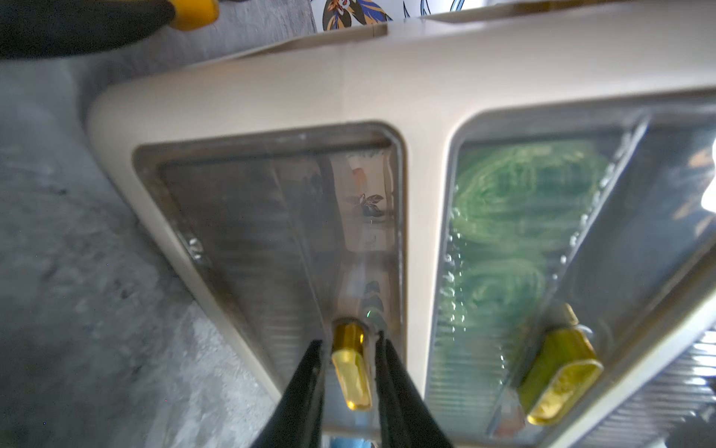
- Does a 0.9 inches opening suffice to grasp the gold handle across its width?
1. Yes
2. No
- 1
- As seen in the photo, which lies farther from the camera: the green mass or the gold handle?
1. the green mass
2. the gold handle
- 2
